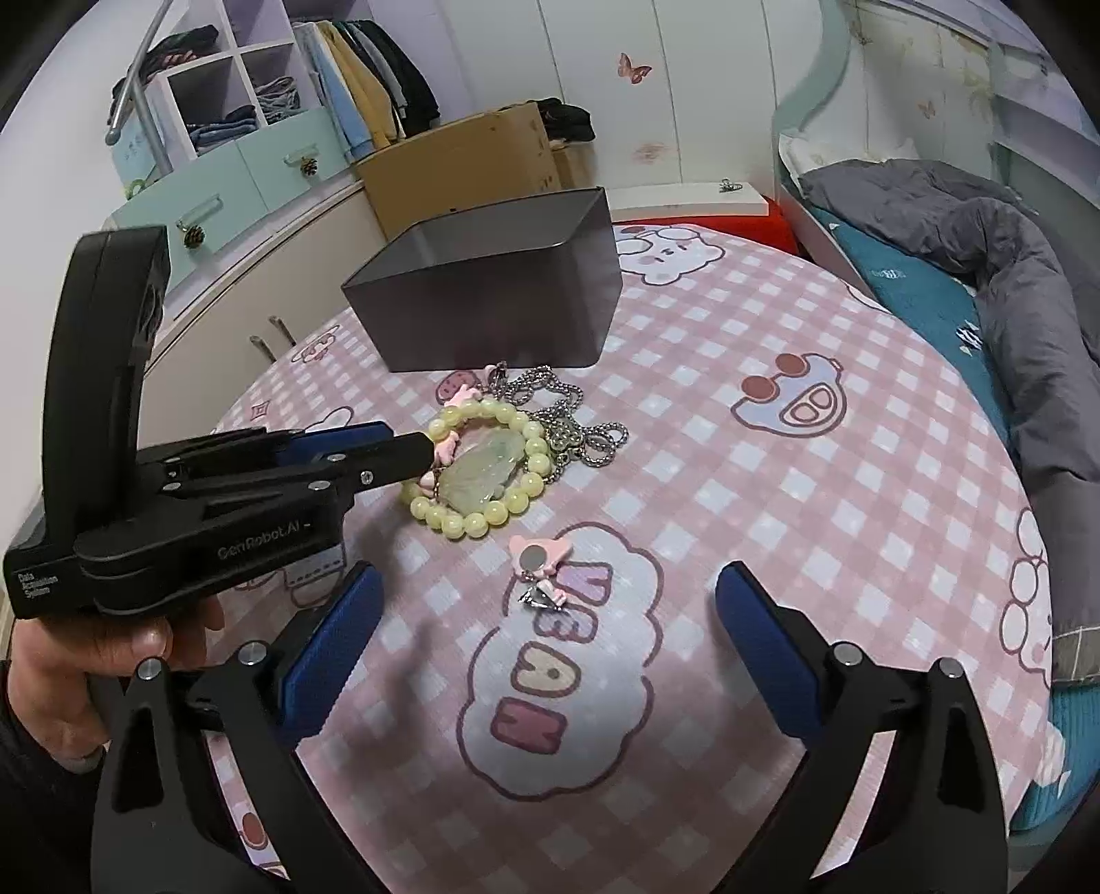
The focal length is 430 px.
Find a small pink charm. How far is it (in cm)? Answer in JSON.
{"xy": [536, 557], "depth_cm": 14.5}
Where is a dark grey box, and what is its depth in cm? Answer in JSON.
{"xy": [521, 280], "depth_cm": 18.4}
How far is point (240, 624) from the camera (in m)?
0.158
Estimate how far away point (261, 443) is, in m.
0.155
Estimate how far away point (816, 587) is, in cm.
11.4
